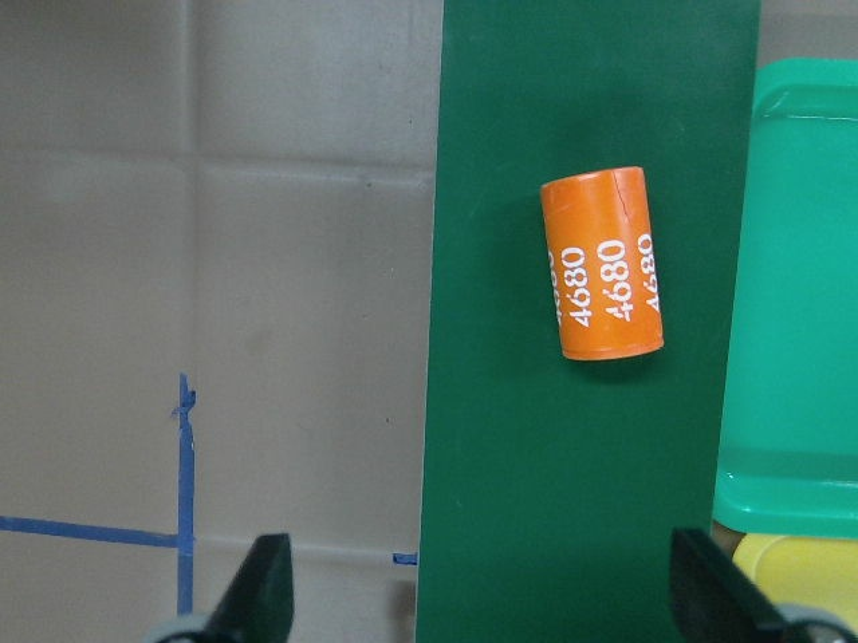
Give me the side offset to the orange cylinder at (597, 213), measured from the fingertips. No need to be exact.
6 centimetres right

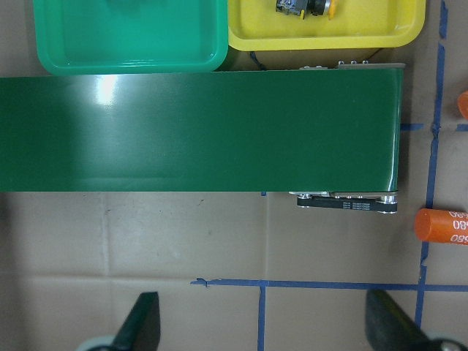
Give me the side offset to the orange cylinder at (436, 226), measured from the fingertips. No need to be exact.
26 centimetres right

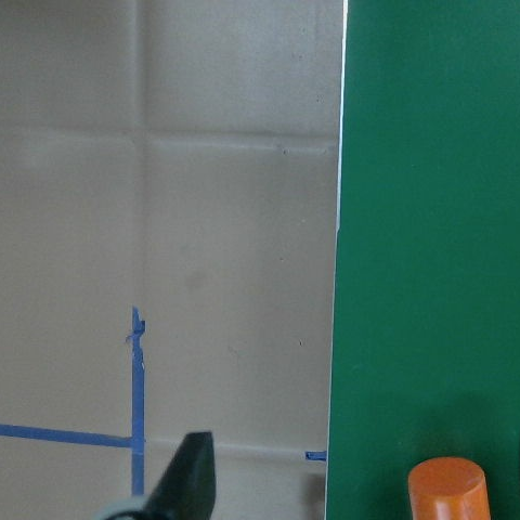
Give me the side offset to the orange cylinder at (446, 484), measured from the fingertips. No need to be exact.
6 centimetres right

